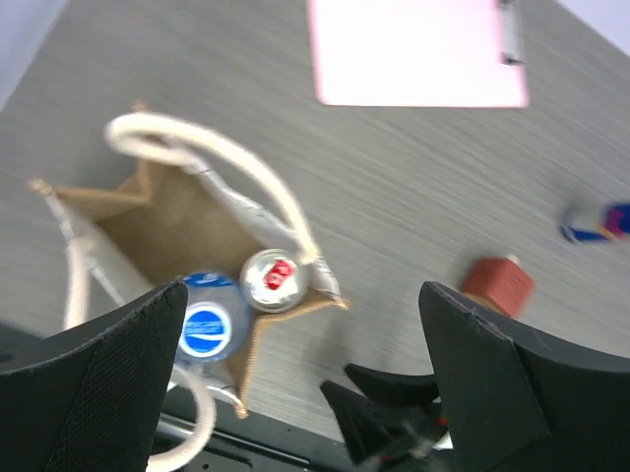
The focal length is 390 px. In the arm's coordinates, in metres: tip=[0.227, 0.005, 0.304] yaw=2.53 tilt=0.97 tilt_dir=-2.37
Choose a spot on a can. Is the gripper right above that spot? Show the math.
Can: pixel (274, 280)
Spot straight below the gripper: (254, 274)
Offset right in the picture ≈ 0.016 m
Offset up in the picture ≈ -0.006 m
Picture right, in the arm's axes = (cos(yaw), sin(yaw)) = (cos(2.53), sin(2.53)) = (-0.819, 0.574)
Picture up, in the arm's axes = (-sin(yaw), cos(yaw)) = (-0.574, -0.819)
Move = offset right × picture right + offset up × picture up = 0.016 × (-0.819, 0.574) + (-0.006) × (-0.574, -0.819) = (-0.010, 0.014) m
New position = tip + move = (0.227, 0.005) + (-0.010, 0.014) = (0.217, 0.019) m
Length of the move = √((-0.010)² + 0.014²) = 0.017 m
Lined up (within 0.02 m)? 0.017 < 0.02, so yes
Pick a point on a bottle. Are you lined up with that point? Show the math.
Bottle: pixel (226, 309)
Spot straight below the gripper: (254, 274)
Offset right in the picture ≈ -0.023 m
Offset up in the picture ≈ -0.022 m
Picture right, in the arm's axes = (cos(yaw), sin(yaw)) = (cos(2.53), sin(2.53)) = (-0.819, 0.574)
Picture up, in the arm's axes = (-sin(yaw), cos(yaw)) = (-0.574, -0.819)
Move = offset right × picture right + offset up × picture up = -0.023 × (-0.819, 0.574) + (-0.022) × (-0.574, -0.819) = (0.031, 0.005) m
New position = tip + move = (0.227, 0.005) + (0.031, 0.005) = (0.258, 0.010) m
Length of the move = √(0.031² + 0.005²) = 0.031 m
Lined up (within 0.02 m)? 0.031 ≥ 0.02, so no
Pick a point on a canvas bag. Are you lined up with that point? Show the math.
Canvas bag: pixel (173, 221)
Spot straight below the gripper: (254, 274)
Offset right in the picture ≈ -0.071 m
Offset up in the picture ≈ 0.054 m
Picture right, in the arm's axes = (cos(yaw), sin(yaw)) = (cos(2.53), sin(2.53)) = (-0.819, 0.574)
Picture up, in the arm's axes = (-sin(yaw), cos(yaw)) = (-0.574, -0.819)
Move = offset right × picture right + offset up × picture up = -0.071 × (-0.819, 0.574) + 0.054 × (-0.574, -0.819) = (0.027, -0.085) m
New position = tip + move = (0.227, 0.005) + (0.027, -0.085) = (0.254, -0.080) m
Length of the move = √(0.027² + (-0.085)²) = 0.089 m
Lined up (within 0.02 m)? 0.089 ≥ 0.02, so no
